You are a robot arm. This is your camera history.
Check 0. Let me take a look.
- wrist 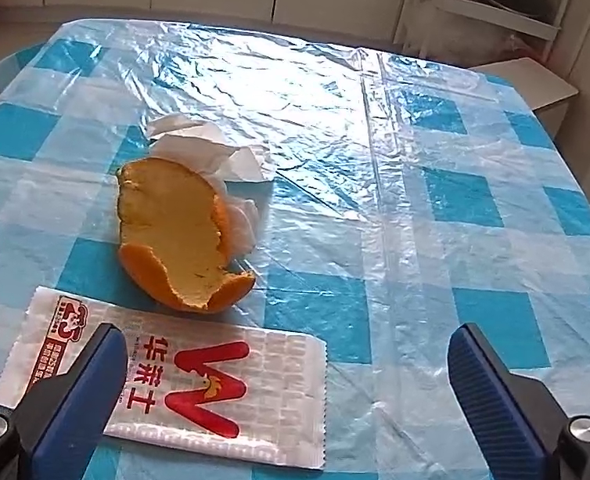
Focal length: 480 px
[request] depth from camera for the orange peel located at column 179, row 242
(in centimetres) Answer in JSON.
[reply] {"estimate_cm": 24.7}
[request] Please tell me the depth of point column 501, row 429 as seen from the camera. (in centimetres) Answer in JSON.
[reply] {"estimate_cm": 8.6}
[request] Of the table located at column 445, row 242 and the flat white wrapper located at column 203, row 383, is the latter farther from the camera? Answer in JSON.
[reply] {"estimate": false}
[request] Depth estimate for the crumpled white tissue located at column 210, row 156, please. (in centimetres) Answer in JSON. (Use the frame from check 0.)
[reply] {"estimate_cm": 25.9}
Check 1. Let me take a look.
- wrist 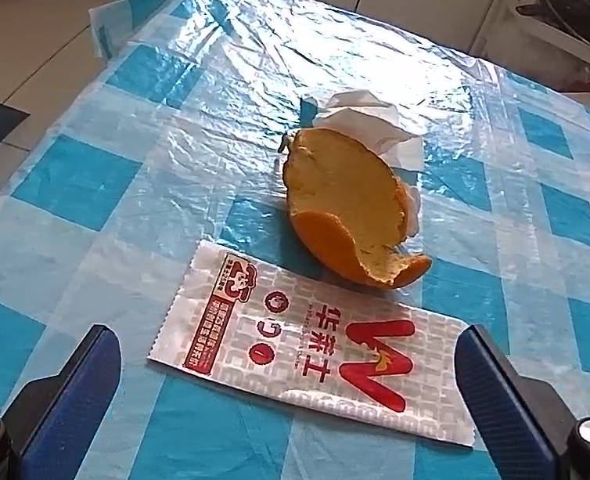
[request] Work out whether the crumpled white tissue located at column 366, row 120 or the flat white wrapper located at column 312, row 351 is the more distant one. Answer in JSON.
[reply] {"estimate": "crumpled white tissue"}
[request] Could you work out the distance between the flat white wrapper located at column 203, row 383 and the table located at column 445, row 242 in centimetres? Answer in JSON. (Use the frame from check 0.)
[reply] {"estimate_cm": 17.6}
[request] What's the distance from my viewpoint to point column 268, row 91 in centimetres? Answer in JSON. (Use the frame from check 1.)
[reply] {"estimate_cm": 33.4}
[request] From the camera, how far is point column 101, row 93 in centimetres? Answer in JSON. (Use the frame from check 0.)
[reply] {"estimate_cm": 34.8}
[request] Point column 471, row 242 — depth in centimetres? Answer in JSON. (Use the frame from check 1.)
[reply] {"estimate_cm": 28.7}
